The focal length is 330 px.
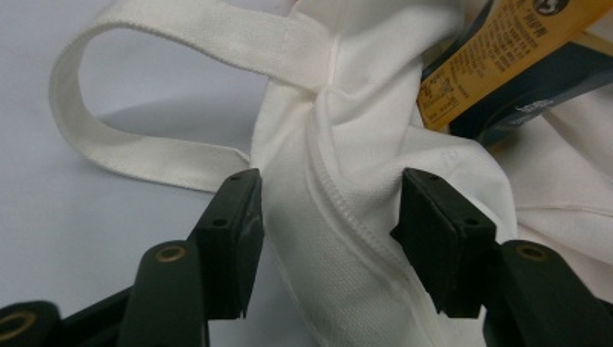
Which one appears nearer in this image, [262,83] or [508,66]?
[508,66]

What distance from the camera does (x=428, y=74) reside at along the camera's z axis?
16.2cm

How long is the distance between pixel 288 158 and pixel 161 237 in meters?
0.09

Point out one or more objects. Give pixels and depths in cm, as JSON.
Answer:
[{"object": "strap", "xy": [66, 90], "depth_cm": 12.3}, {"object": "bag", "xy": [335, 220], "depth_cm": 8.8}]

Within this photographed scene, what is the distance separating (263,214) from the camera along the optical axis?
0.10 m

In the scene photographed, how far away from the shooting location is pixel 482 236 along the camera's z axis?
69mm

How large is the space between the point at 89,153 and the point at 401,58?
0.14 metres

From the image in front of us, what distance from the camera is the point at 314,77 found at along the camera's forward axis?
0.12 metres

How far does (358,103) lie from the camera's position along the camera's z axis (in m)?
0.13

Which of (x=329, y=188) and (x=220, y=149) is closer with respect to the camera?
(x=329, y=188)

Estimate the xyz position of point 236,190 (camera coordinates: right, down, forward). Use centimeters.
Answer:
(-1.9, 0.4, 8.8)

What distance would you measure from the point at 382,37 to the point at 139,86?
129 mm

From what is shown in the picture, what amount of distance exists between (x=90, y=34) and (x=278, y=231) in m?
0.09

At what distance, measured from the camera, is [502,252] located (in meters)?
0.07

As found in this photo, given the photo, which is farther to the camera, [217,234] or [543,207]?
[543,207]

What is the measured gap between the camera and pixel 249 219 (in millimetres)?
83

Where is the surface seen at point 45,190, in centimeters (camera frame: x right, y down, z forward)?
(-12.2, 0.8, 15.0)

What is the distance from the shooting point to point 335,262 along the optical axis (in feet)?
0.29
